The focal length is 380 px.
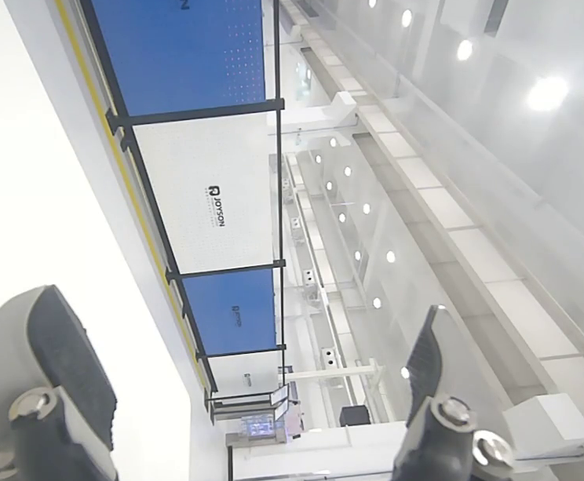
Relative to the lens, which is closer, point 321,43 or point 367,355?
point 367,355

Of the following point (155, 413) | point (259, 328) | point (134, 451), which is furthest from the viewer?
point (259, 328)

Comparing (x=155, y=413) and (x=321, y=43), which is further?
(x=321, y=43)

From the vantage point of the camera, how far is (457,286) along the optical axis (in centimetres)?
427.4

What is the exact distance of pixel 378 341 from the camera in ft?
19.568

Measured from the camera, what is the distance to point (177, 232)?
2474 millimetres

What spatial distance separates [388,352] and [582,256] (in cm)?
309.1

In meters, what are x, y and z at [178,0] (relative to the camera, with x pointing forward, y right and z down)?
(2.007, -0.615, -1.265)

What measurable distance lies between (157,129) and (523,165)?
3.520m

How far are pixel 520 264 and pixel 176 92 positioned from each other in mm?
3442

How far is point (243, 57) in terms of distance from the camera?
218.6cm

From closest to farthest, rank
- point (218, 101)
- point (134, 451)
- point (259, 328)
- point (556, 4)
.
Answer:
point (134, 451)
point (218, 101)
point (259, 328)
point (556, 4)

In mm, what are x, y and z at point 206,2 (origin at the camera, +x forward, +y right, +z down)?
(2031, -467, -1255)

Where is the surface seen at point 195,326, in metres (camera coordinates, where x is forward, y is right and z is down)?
(2.986, -0.860, 0.763)

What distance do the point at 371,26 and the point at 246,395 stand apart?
6.156m

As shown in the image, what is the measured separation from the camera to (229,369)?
136.54 inches

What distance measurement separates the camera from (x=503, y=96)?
4.147m

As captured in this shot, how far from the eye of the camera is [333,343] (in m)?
6.304

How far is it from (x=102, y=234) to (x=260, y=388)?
3.667 meters

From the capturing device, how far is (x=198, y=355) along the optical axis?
3.243 meters

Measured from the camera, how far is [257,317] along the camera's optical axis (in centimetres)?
299.2

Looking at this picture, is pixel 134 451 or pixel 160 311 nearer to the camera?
pixel 134 451

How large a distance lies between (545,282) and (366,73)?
14.678 ft
